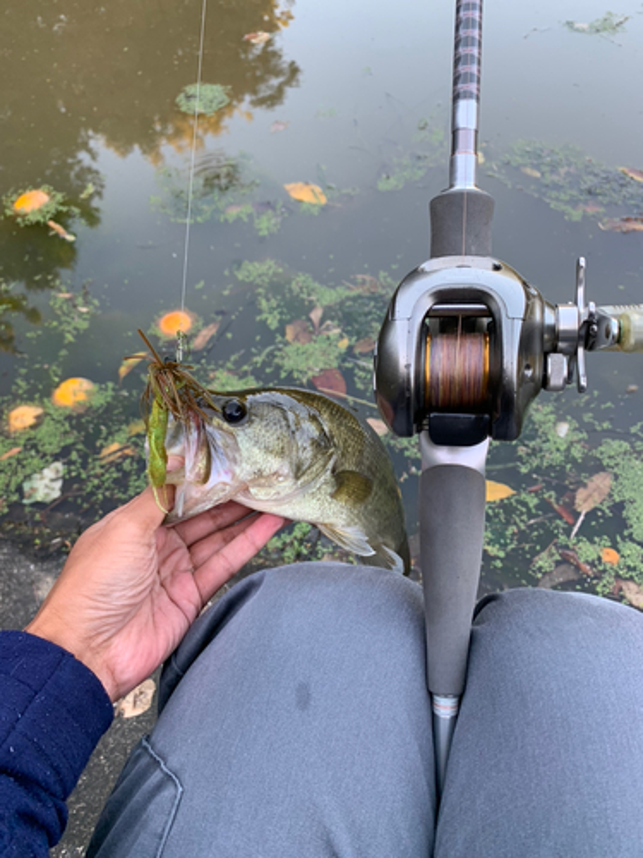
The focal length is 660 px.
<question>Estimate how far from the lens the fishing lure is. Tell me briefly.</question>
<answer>309 mm from the camera.</answer>
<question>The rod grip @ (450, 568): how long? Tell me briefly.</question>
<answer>Best guess, 102 mm.</answer>
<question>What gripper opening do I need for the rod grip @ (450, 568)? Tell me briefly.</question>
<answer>Maybe 25 mm.</answer>
